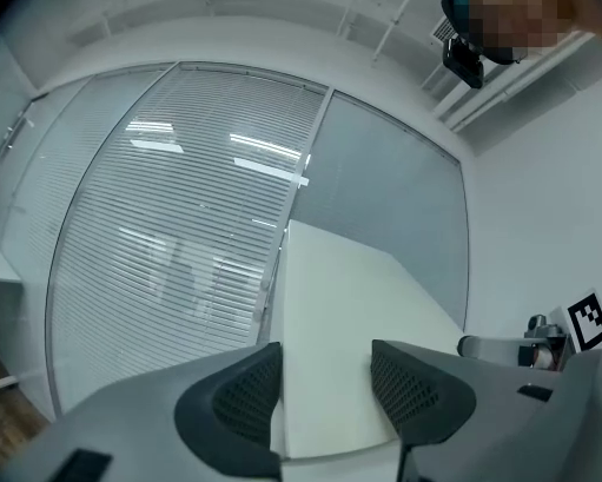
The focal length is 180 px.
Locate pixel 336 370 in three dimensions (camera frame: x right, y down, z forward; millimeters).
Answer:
(19, 75, 86)

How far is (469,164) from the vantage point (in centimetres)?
111.5

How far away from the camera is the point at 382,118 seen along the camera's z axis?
1.015 metres

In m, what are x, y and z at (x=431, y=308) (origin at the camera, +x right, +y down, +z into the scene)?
(0.143, 0.073, 0.154)

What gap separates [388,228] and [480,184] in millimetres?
1211

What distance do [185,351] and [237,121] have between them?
989 millimetres

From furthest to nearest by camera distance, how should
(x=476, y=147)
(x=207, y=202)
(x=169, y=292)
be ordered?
1. (x=476, y=147)
2. (x=207, y=202)
3. (x=169, y=292)

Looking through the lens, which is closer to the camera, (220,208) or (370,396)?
(370,396)

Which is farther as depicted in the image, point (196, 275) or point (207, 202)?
point (207, 202)

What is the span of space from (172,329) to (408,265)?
997 millimetres

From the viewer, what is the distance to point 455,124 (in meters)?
1.112

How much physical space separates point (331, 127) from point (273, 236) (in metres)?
0.694

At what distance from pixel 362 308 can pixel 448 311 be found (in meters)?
0.999

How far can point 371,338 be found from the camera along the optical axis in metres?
0.105

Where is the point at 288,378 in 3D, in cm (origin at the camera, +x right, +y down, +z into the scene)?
(-0.9, 7.2, 7.8)

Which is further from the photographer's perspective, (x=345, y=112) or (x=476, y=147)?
(x=476, y=147)

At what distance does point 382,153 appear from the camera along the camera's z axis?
2.975 ft

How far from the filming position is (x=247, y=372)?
2.41 inches

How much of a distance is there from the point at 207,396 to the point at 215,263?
0.613 m

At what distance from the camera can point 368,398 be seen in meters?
0.072

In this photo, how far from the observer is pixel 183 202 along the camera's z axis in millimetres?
636

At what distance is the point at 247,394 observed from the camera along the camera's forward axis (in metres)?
0.060

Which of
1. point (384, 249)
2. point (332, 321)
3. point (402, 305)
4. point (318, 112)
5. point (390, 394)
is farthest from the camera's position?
point (318, 112)
